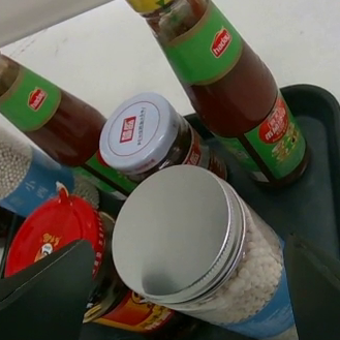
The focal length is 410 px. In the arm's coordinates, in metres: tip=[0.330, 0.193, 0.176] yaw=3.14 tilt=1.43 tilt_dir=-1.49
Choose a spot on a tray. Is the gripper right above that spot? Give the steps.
Tray: at (324, 128)
Spot straight below the gripper: (195, 251)
Gap right in the image ≈ 0.037 m
Gap up in the image ≈ 0.147 m
Image right, in the arm's axes = (cos(yaw), sin(yaw)) = (cos(3.14), sin(3.14)) = (-1.000, 0.002)
Image up, in the arm's axes = (-sin(yaw), cos(yaw)) = (-0.002, -1.000)
Move = gap right × image right + gap up × image up = 0.037 × (-1.000, 0.002) + 0.147 × (-0.002, -1.000) = (-0.037, -0.147) m
Target = tip + move = (0.330, 0.193) + (-0.037, -0.147) = (0.293, 0.046) m
Length of the move = √((-0.037)² + (-0.147)²) = 0.152 m
Lined up (within 0.02 m)? 0.152 ≥ 0.02, so no
